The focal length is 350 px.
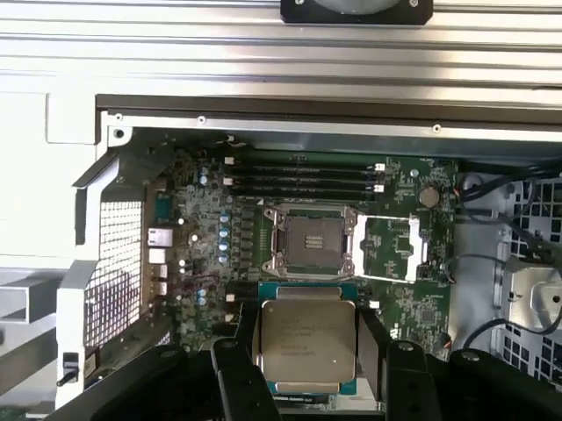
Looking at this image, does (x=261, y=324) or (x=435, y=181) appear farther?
(x=435, y=181)

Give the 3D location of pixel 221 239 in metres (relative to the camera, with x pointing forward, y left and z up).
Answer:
(0.357, 0.062, -0.025)

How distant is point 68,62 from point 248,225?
270mm

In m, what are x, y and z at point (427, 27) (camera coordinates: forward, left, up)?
(0.366, -0.155, 0.200)

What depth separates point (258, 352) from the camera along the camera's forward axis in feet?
0.480

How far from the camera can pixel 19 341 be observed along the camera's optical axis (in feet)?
1.264

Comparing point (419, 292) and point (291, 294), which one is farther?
point (419, 292)

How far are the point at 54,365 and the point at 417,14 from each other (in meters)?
0.553

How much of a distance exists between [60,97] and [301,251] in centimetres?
24.0

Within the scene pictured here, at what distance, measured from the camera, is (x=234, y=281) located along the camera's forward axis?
355mm

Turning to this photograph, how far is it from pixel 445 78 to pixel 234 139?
237 mm

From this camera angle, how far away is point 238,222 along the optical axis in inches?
14.06

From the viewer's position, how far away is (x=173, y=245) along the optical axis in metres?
0.341

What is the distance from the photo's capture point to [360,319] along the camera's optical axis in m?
0.153

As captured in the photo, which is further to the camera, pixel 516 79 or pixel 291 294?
pixel 516 79

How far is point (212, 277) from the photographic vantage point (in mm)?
358

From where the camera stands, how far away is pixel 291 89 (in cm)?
37.1
